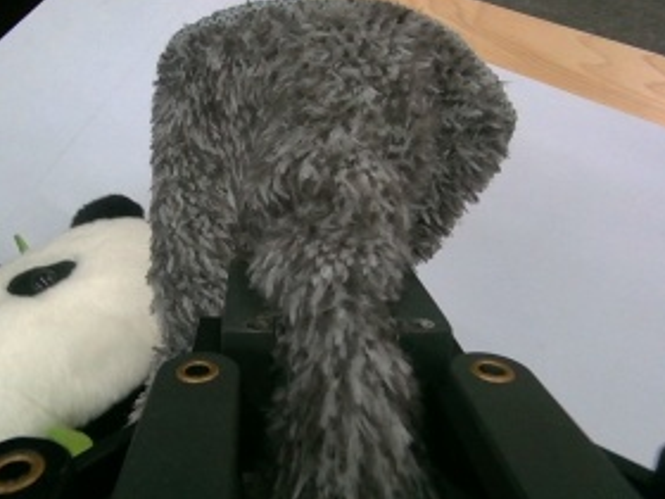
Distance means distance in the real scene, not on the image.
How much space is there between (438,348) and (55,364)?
5.41 inches

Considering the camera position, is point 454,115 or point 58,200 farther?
point 58,200

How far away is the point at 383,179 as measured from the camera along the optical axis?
91 millimetres

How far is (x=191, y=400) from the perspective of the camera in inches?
2.51

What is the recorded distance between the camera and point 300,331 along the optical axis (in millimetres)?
78

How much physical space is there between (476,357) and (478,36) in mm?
343

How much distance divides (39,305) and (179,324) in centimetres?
9.9

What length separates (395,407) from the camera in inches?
2.93

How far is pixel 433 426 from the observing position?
7.6cm

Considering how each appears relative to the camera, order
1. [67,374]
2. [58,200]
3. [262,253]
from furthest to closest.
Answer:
[58,200] > [67,374] > [262,253]

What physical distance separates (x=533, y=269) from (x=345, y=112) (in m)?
0.20

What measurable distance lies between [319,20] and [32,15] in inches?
17.09

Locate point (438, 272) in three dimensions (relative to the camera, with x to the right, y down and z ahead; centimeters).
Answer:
(5.4, 1.2, 27.8)

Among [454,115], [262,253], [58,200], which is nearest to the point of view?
[262,253]

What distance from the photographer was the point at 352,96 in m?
0.10

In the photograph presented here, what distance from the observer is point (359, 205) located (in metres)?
0.09

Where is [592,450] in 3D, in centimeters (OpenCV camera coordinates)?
(2.8, 2.2, 5.9)

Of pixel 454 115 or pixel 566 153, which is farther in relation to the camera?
pixel 566 153

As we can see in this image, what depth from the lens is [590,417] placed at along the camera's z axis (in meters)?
0.24

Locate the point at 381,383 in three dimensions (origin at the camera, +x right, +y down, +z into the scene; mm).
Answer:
(7, 19, 74)

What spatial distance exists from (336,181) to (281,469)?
0.154 ft

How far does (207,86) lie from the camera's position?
110 millimetres

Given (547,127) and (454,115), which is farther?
(547,127)
